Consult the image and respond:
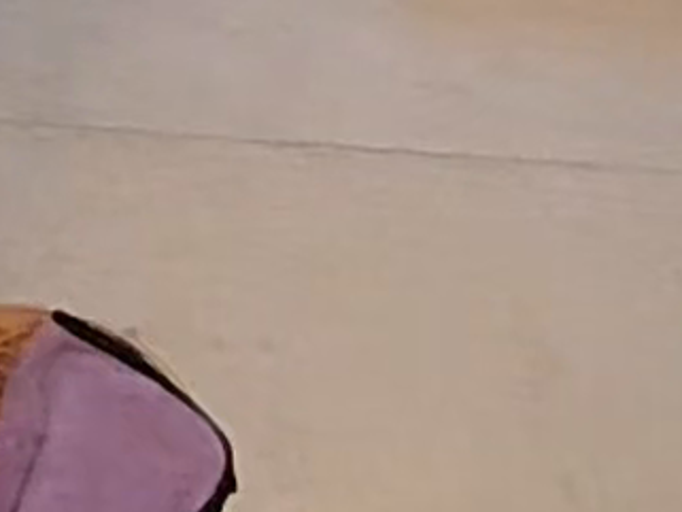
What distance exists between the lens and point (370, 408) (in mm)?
1442

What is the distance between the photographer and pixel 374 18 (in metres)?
1.521

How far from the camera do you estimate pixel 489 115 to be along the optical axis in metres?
1.497

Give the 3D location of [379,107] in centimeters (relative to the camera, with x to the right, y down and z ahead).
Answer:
(3.5, -14.4, 149.7)

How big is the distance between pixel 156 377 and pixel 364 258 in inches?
19.72

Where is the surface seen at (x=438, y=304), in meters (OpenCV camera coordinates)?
(0.093, 0.048, 1.473)

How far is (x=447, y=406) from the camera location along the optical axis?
144.6cm

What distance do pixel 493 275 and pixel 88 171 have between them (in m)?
0.412

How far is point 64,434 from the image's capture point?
97.1 centimetres

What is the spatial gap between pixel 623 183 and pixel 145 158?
1.517 feet

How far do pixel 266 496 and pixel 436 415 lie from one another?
0.601ft

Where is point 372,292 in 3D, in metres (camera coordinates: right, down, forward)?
(0.030, 0.036, 1.473)

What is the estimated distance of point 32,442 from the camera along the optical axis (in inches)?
38.03

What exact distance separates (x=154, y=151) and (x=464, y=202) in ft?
1.015

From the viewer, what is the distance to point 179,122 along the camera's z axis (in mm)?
1504

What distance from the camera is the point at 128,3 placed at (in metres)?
1.539

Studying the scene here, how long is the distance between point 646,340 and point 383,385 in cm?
24.9

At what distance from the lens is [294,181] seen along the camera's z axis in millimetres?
1485
